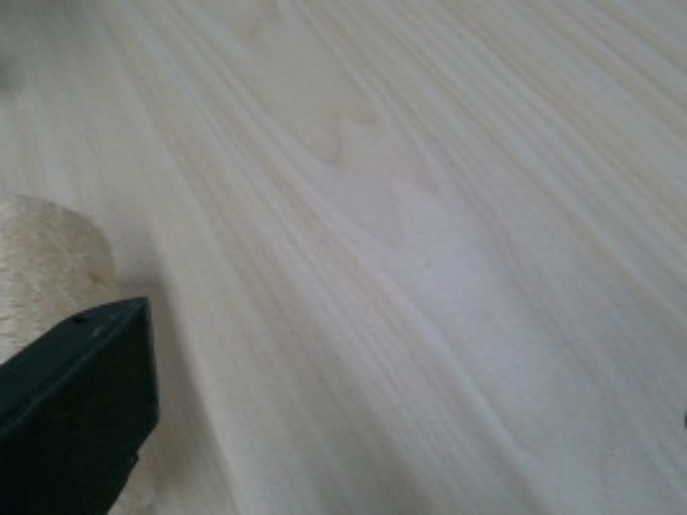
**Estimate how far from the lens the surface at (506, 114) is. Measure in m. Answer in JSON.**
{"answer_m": 0.203}

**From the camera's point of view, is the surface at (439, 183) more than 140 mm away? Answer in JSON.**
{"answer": true}

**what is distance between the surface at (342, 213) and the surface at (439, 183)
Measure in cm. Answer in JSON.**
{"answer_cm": 3.5}

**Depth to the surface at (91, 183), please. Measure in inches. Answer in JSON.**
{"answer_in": 8.0}

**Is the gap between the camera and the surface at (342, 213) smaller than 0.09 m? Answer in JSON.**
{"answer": false}

